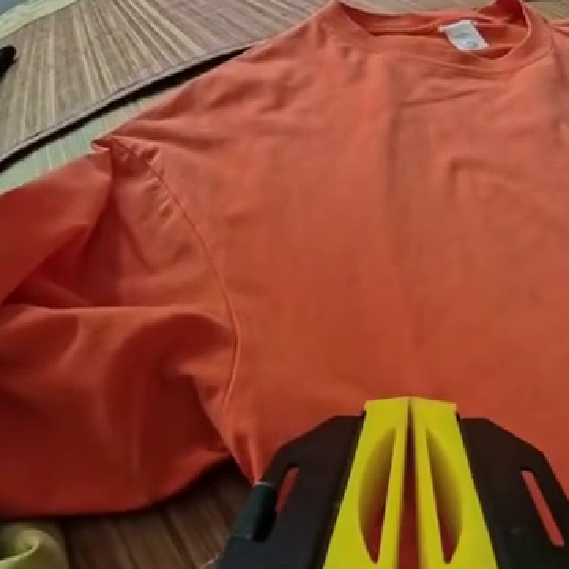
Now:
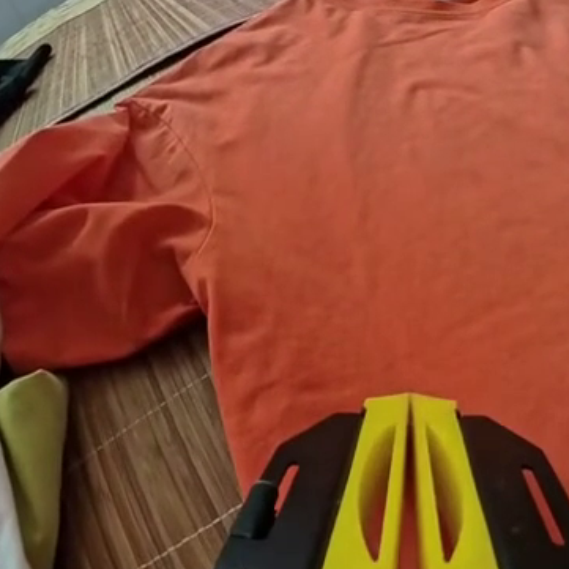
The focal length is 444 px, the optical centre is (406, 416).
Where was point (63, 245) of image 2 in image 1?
[45, 360]
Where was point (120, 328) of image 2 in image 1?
[130, 477]
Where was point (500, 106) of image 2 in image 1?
[549, 202]
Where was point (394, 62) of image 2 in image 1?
[427, 128]
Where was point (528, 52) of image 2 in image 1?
[567, 132]
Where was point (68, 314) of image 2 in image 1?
[57, 451]
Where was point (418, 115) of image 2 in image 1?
[464, 206]
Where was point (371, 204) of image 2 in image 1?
[427, 325]
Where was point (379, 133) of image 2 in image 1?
[423, 225]
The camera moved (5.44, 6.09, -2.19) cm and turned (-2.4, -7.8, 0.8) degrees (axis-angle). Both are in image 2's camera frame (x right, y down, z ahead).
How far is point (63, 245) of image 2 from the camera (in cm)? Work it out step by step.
Match in image 1: (45, 360)
Lens distortion: too large to triangulate
Depth by eye: about 17.6 cm
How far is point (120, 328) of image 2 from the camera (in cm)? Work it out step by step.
Match in image 1: (130, 477)
Lens distortion: too large to triangulate
Depth by eye: about 18.9 cm
